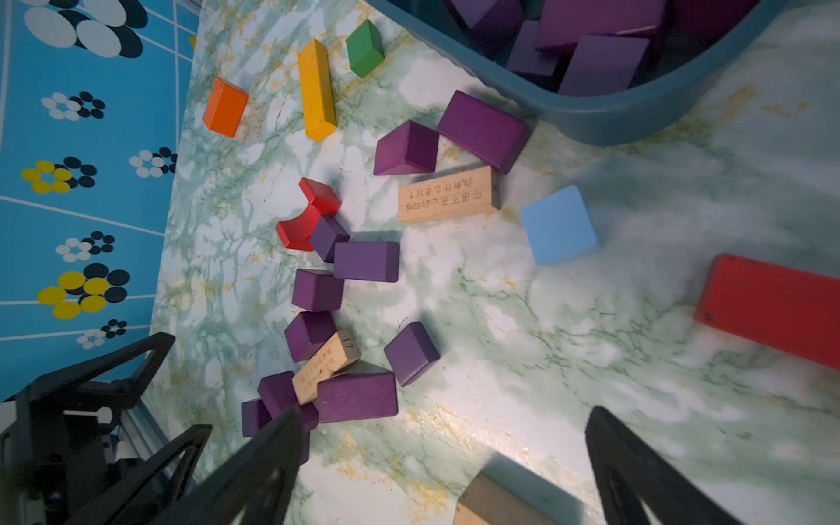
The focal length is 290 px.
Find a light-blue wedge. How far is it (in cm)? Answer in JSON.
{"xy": [559, 224], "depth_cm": 14.3}
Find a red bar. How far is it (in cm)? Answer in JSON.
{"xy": [772, 309], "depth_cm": 11.4}
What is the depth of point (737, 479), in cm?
12.6
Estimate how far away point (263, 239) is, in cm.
32.9
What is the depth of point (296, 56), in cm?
32.3
